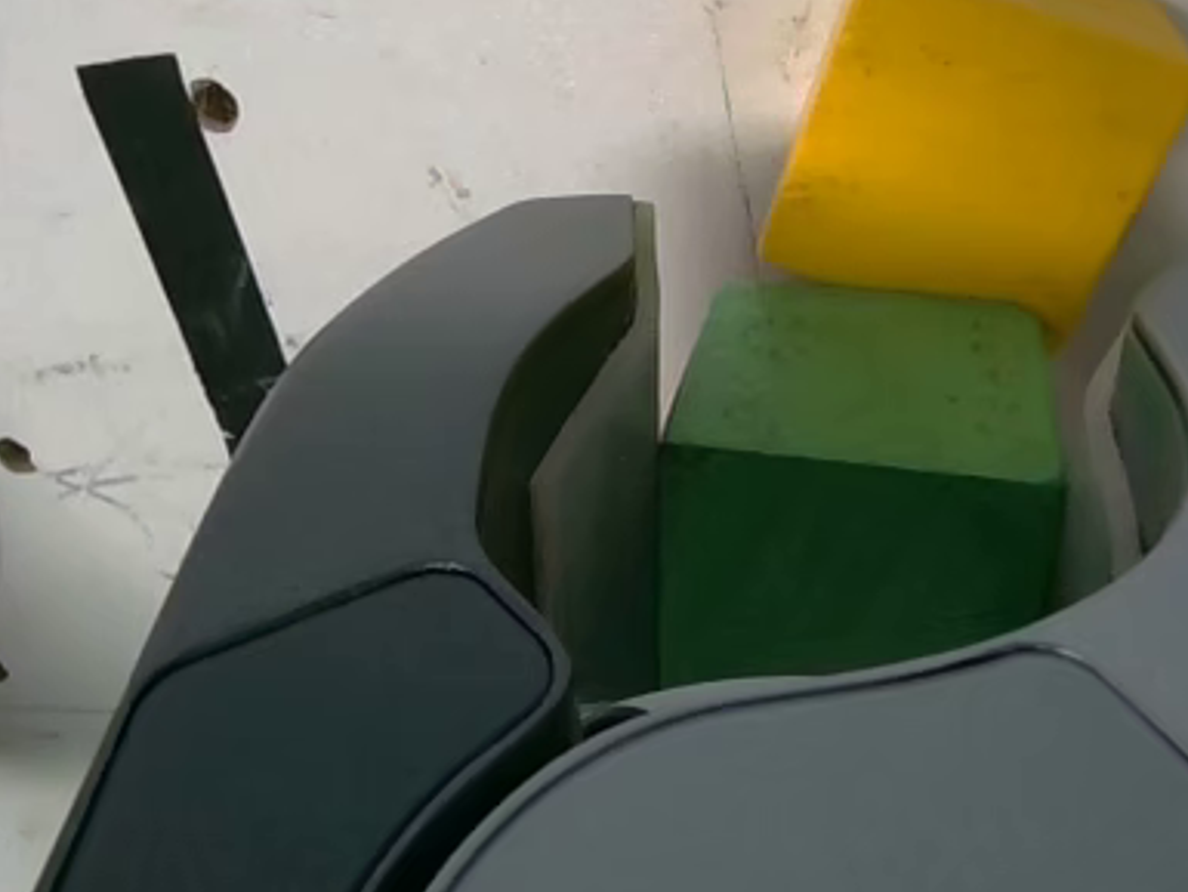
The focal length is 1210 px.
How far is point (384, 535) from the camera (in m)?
0.079
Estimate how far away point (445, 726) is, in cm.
6.7
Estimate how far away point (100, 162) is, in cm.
21.3
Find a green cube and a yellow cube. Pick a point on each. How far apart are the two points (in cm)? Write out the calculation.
Green cube: pixel (859, 461), depth ≈ 11.3 cm
Yellow cube: pixel (1004, 97), depth ≈ 13.7 cm
Difference across the image ≈ 4.5 cm
Depth difference = 13.7 - 11.3 = 2.4 cm
Total distance = sqrt(difference across the image^2 + depth difference^2) = sqrt(4.5^2 + 2.4^2) = 5.1 cm
